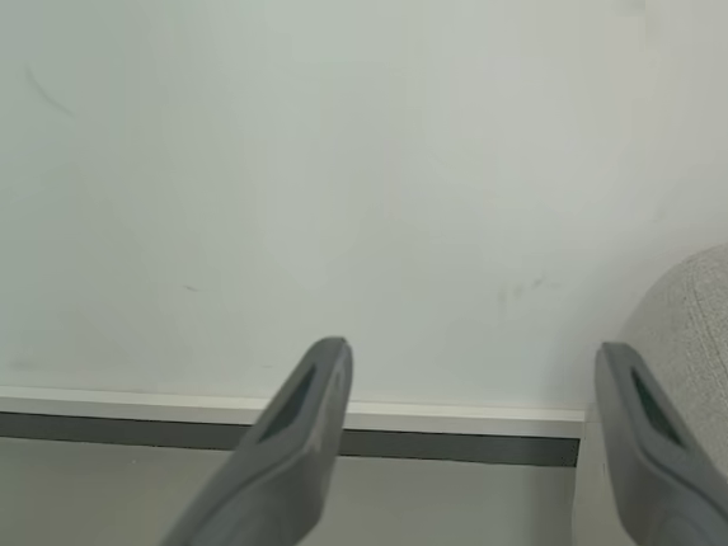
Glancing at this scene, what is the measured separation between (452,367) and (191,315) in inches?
9.59

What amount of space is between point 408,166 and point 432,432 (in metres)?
0.268

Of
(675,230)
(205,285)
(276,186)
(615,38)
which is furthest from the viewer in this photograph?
(205,285)

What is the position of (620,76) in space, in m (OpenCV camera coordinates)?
(0.175, -0.137, 0.410)

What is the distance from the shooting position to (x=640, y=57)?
0.401 m

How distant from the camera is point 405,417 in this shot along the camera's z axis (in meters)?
0.595

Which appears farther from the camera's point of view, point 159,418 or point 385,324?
point 159,418

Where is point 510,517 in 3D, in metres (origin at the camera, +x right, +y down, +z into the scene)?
(0.135, 0.232, 0.555)

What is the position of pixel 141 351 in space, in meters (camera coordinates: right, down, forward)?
(-0.211, 0.076, 0.633)

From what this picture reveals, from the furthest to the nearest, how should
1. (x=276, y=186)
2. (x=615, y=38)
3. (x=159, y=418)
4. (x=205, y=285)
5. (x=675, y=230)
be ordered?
(x=159, y=418) > (x=205, y=285) > (x=276, y=186) > (x=675, y=230) > (x=615, y=38)

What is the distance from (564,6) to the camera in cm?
39.9

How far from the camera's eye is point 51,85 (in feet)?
1.673

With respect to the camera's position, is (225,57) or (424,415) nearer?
(225,57)

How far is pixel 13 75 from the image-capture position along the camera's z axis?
1.683 feet

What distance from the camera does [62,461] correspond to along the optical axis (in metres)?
0.681

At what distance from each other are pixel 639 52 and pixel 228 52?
285mm

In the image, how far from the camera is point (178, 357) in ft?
2.066

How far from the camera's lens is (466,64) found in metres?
0.431

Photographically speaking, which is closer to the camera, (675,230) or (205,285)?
(675,230)

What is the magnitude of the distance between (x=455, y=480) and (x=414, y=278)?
0.221m

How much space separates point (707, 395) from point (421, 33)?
30.5 centimetres

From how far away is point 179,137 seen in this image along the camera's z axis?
0.508m

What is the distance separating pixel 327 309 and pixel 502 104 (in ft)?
0.775
